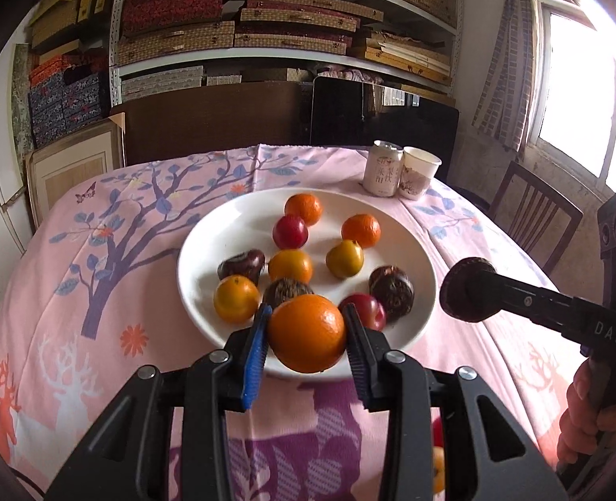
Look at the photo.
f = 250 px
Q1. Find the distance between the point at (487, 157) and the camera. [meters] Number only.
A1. 1.094

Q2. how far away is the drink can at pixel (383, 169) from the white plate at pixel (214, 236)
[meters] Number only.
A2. 0.289

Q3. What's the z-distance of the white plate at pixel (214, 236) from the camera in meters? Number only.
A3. 0.258

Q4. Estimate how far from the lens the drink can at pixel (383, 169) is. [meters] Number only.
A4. 0.383

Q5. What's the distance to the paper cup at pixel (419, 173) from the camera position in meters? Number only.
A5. 0.381

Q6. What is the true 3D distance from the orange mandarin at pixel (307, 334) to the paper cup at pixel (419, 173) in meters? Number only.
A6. 0.385

